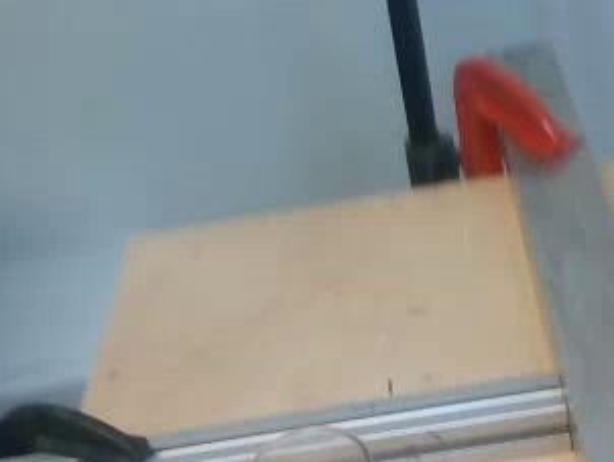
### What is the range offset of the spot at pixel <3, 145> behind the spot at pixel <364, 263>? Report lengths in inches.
Approx. 23.7in

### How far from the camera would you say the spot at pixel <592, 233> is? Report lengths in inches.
Approx. 27.4in

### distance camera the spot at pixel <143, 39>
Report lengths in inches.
Approx. 52.2in

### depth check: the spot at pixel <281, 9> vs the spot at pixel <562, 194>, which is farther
The spot at pixel <281, 9>

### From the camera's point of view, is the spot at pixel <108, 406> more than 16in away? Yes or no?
Yes

